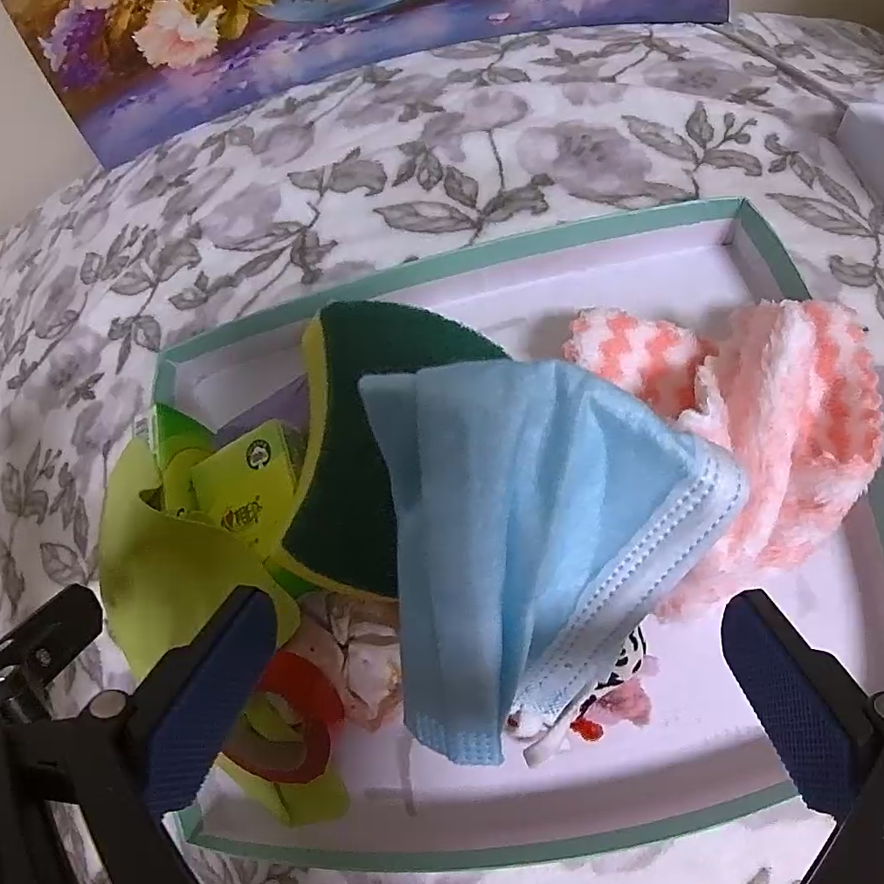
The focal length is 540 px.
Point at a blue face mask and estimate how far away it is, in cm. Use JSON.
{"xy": [550, 505], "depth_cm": 9.7}
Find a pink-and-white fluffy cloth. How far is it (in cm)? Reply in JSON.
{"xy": [783, 390], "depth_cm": 15.4}
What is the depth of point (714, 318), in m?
0.221
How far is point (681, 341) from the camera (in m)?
0.195
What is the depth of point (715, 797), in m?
0.153
